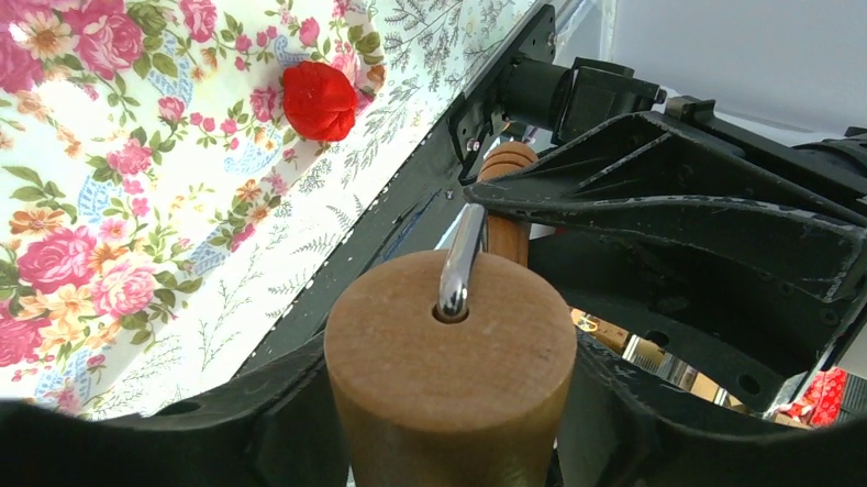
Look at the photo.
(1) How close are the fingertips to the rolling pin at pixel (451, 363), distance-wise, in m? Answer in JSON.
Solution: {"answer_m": 0.070}
